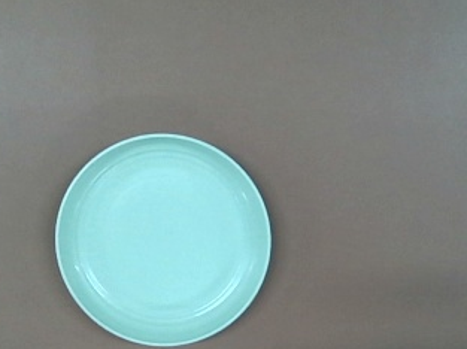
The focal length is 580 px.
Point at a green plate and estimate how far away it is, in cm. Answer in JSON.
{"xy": [164, 239], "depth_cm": 55.0}
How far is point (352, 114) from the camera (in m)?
0.534
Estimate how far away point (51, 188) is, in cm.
54.9
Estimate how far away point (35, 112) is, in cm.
53.6
